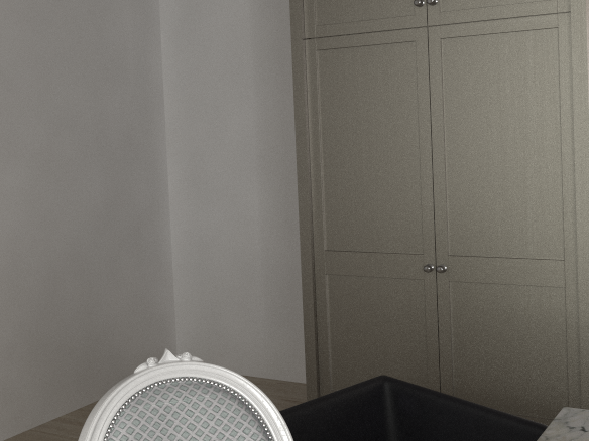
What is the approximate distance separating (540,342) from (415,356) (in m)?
0.45

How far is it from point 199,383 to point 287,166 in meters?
2.65

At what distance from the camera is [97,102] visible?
3.87 m

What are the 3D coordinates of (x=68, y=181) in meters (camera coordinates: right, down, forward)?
(-0.96, -0.16, 3.73)

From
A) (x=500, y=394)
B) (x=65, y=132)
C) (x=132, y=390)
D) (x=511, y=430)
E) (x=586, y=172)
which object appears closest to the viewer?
(x=132, y=390)

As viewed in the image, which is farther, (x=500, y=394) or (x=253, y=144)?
(x=253, y=144)

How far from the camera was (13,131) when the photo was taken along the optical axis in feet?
11.3

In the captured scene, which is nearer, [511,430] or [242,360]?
[511,430]

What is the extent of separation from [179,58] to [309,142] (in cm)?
116

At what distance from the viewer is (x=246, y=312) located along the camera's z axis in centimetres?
420

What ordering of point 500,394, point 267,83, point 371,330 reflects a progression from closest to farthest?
point 500,394
point 371,330
point 267,83

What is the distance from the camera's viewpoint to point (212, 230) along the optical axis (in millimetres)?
4244

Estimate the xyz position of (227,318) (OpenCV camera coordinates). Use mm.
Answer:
(-319, 465, 4260)

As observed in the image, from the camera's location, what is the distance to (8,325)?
346 cm

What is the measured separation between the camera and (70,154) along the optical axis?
373cm

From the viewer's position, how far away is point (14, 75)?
3447 mm

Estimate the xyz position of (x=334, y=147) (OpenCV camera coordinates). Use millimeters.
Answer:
(147, -272, 3320)

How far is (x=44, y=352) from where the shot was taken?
3.64 m

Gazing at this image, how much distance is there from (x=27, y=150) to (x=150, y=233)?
87 centimetres

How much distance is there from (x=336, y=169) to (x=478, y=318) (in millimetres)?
733

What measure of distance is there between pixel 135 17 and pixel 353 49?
1321 millimetres

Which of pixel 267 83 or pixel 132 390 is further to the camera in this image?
pixel 267 83

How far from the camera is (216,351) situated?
431 cm
